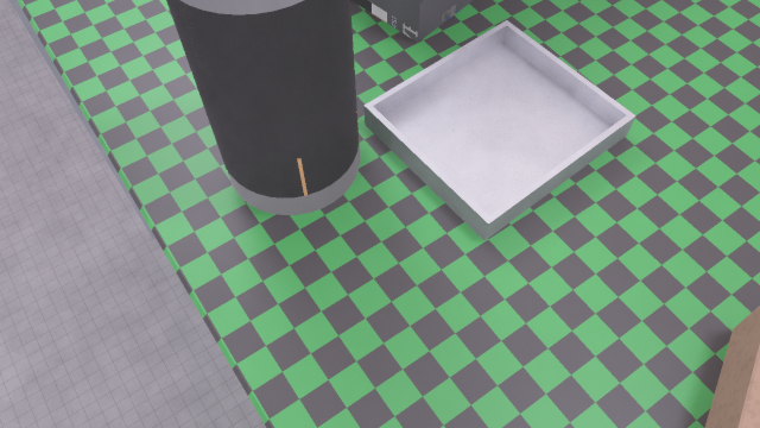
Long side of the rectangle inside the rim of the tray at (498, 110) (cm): 10
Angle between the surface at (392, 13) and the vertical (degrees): 0
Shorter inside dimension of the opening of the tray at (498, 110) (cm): 9
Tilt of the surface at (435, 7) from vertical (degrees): 0
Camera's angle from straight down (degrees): 33
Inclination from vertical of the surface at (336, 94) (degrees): 0
